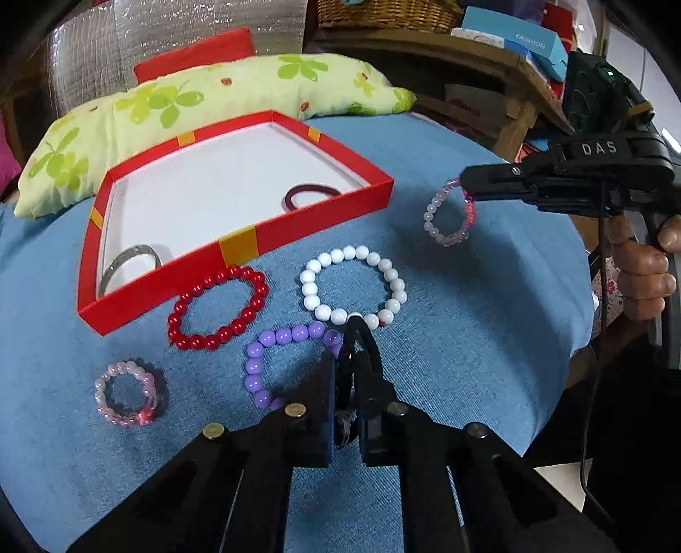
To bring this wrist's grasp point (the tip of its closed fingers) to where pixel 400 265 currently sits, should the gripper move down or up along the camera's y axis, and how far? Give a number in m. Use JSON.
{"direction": "up", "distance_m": 0.054}

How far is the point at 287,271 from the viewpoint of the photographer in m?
0.172

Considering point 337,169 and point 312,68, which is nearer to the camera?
point 337,169

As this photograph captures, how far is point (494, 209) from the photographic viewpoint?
26.0 centimetres

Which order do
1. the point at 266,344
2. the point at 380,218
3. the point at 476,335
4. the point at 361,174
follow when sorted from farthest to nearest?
1. the point at 361,174
2. the point at 380,218
3. the point at 476,335
4. the point at 266,344

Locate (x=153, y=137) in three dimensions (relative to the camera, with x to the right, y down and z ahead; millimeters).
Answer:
(-270, -223, 254)

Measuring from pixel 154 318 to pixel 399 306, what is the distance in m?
0.160

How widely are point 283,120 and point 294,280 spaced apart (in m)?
0.277

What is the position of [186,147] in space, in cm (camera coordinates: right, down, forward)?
(-21.7, -20.4, 28.0)

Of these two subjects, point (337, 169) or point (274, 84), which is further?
point (274, 84)

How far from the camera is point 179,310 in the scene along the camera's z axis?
14.0 centimetres

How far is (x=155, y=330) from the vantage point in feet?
0.445

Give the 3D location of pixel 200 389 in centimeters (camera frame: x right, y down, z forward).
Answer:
(-7.6, 5.3, 12.0)

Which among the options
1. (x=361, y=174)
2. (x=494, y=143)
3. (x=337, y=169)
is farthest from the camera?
(x=494, y=143)

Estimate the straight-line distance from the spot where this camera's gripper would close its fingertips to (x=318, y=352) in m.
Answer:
0.016

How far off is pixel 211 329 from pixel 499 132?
0.814 metres

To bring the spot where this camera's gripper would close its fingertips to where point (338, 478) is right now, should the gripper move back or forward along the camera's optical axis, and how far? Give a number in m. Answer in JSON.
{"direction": "back", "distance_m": 0.027}

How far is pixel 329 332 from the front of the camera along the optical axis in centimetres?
14.3

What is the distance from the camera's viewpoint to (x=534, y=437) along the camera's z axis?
119mm

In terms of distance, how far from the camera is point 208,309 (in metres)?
0.149

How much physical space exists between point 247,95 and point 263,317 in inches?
14.44

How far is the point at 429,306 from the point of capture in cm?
16.7

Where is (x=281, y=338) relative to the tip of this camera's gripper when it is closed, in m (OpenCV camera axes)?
(-0.031, -0.009, 0.007)

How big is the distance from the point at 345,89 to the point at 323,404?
0.499m

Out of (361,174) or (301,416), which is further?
(361,174)

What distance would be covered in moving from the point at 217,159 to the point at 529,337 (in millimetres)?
368

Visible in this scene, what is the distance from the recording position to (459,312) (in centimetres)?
16.7
